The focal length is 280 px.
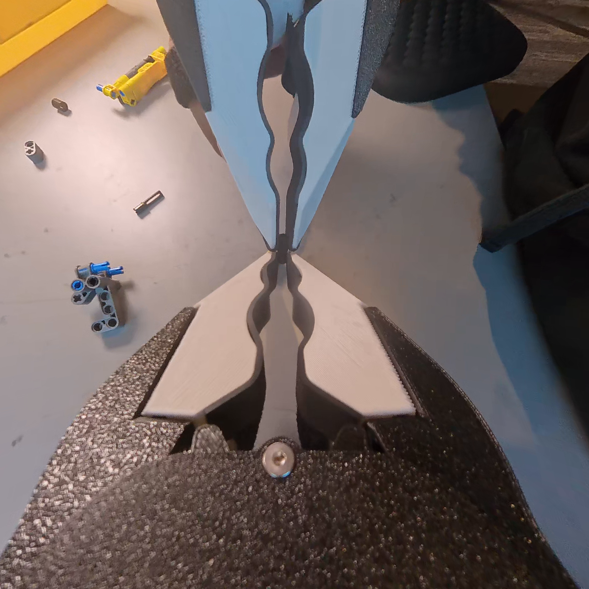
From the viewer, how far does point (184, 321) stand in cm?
9.0

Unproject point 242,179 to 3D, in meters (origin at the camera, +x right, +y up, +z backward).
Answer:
(-0.023, 0.051, -0.120)

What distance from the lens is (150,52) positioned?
0.255 meters

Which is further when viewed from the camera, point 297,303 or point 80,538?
point 297,303

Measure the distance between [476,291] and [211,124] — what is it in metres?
0.190

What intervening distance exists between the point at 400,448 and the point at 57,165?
0.280 m

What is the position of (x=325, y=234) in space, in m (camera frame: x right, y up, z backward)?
(0.022, 0.044, -0.200)

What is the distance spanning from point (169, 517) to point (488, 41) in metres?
0.411

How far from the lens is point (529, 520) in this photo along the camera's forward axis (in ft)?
0.167

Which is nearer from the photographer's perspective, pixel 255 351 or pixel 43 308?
pixel 255 351

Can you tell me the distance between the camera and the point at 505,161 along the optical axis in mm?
232

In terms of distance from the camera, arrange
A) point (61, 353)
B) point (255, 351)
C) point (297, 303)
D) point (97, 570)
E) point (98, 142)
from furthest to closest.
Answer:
1. point (98, 142)
2. point (61, 353)
3. point (297, 303)
4. point (255, 351)
5. point (97, 570)

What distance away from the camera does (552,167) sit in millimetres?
171

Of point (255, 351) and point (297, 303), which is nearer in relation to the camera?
point (255, 351)

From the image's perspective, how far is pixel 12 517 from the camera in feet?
0.433

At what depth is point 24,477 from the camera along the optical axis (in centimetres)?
13.7

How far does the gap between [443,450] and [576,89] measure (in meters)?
0.268

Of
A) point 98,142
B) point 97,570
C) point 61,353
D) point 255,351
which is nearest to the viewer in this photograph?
point 97,570

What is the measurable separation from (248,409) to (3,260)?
21.1 cm

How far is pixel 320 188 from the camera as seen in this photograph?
0.131 meters

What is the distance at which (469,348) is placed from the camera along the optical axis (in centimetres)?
17.9

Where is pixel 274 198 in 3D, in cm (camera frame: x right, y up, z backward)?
(-0.9, 4.4, -12.3)
